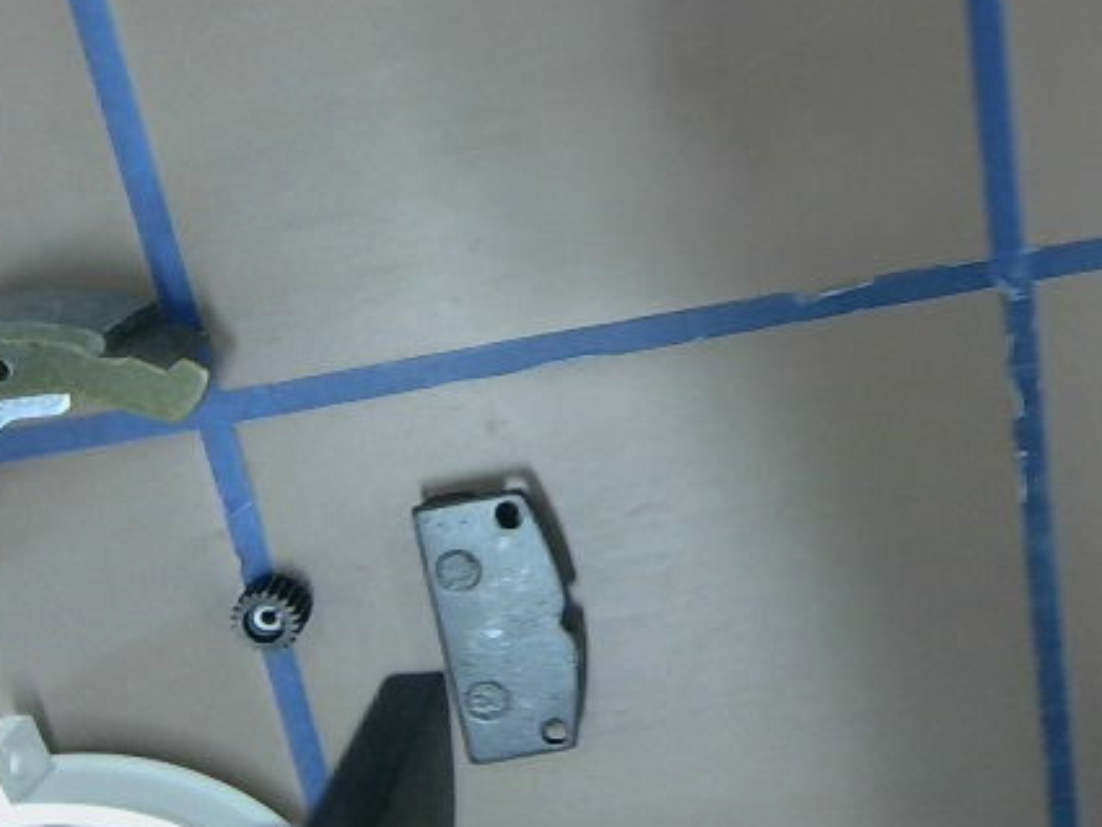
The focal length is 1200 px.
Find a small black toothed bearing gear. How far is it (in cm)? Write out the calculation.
Pixel: (273, 610)
Opposite edges: (254, 646), (289, 577)
Size in pixels = sqrt((289 - 254)^2 + (646 - 577)^2) = 77 px
Real size: about 2.4 cm
Distance = focal length * real size / size in pixels = 1200 * 2.4 / 77 = 37.4 cm
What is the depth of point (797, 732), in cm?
39.0
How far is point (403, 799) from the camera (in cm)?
12.3
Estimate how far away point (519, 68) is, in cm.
33.2
